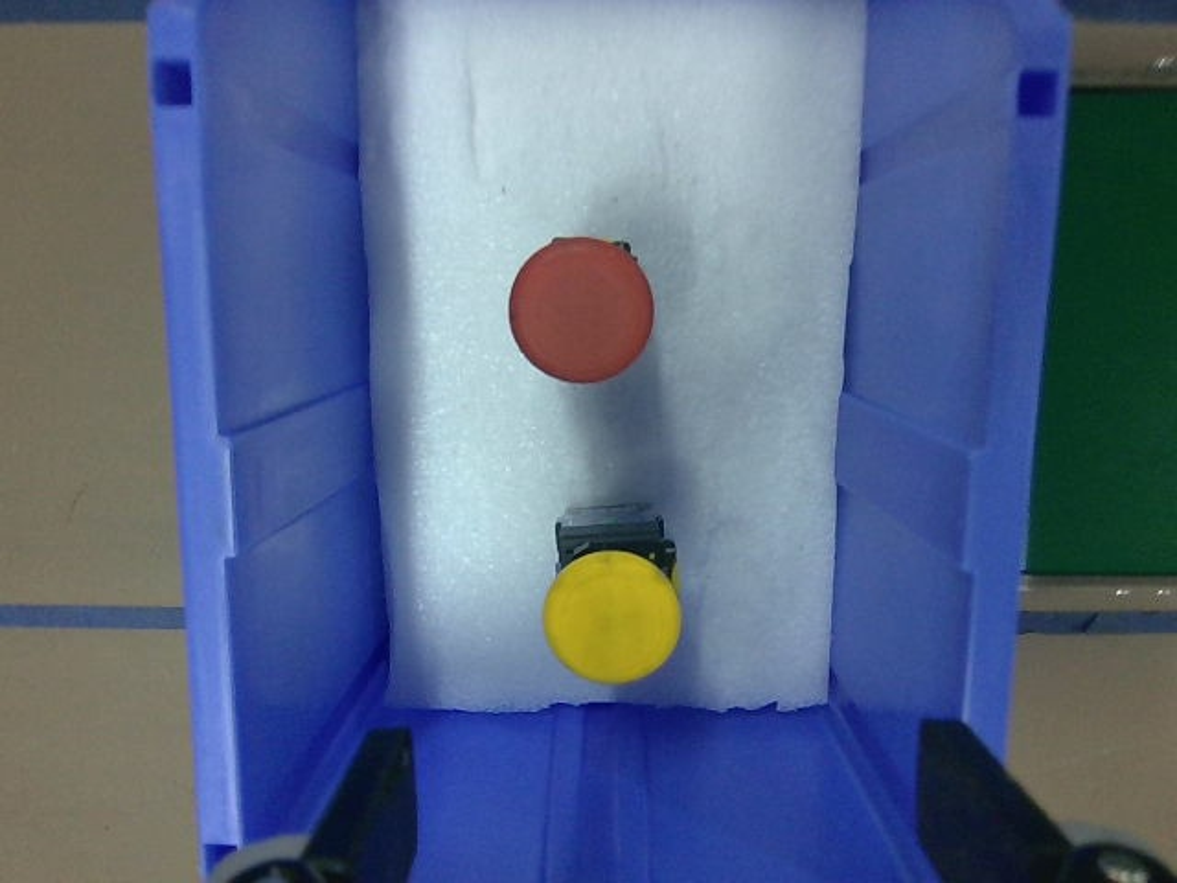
[request] Determine the physical width of the red cap.
[reply] roughly 37 mm
[request] Before the grasp: does the yellow button fit within a 50 mm grip aperture? (Y/N)
[reply] Y
[request] How far away from the viewer does the red cap sit?
[reply] roughly 218 mm
[request] I'm wondering how far the red cap at pixel column 582, row 302 is from the yellow button at pixel column 611, row 611.
[reply] roughly 84 mm
